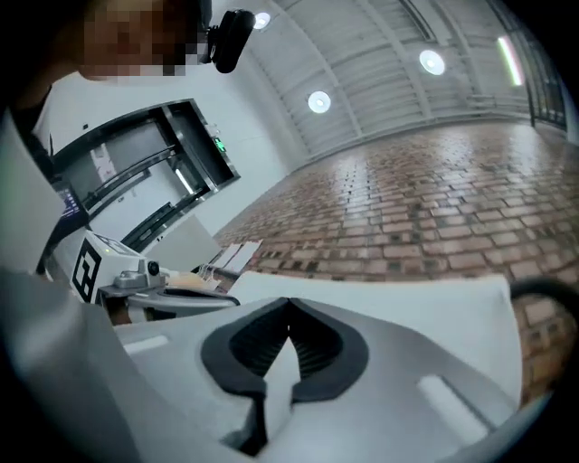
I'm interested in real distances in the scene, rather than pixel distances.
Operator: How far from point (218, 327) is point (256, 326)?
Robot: Best guess: 0.8 in.
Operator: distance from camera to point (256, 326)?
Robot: Around 2.6 in.
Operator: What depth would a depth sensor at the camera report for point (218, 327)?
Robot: Somewhere near 2.2 in.
